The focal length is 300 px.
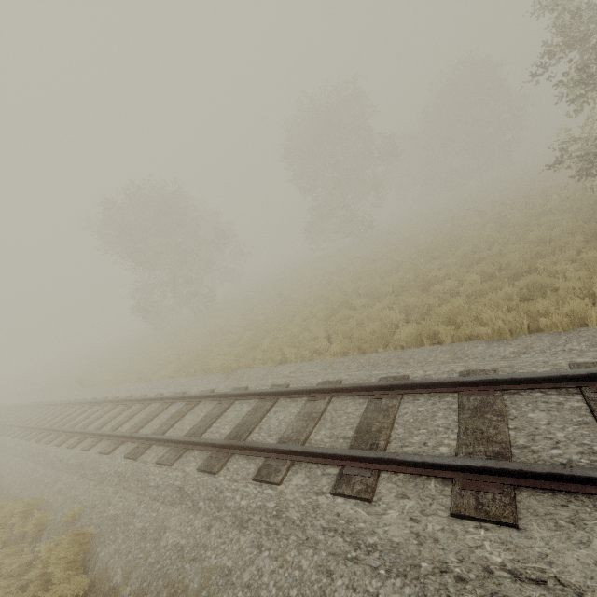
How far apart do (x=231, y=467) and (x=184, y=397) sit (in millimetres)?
4117

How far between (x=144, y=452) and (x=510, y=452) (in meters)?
7.00

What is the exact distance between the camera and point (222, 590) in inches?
131

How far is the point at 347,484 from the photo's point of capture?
12.3 ft

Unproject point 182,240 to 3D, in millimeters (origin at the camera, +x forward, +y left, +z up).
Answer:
(24375, 9483, 4761)

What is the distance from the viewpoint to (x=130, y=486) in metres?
5.91

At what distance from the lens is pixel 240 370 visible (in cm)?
997

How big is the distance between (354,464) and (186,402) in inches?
242

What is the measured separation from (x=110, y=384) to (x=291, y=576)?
55.1ft

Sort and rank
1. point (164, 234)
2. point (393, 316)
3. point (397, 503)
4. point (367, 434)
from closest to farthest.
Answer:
point (397, 503), point (367, 434), point (393, 316), point (164, 234)

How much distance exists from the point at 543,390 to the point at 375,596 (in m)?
3.23

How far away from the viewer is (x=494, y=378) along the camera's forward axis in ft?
13.8

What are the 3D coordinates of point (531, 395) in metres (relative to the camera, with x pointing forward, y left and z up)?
(3.97, -3.10, -1.30)

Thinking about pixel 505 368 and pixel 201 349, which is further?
pixel 201 349

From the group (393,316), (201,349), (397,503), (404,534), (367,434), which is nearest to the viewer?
(404,534)

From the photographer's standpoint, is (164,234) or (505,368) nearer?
(505,368)

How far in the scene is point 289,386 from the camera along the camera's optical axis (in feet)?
22.9

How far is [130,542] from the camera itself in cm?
457

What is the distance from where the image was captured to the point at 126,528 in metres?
4.89

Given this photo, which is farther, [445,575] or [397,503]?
[397,503]

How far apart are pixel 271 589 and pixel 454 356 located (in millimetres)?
4629
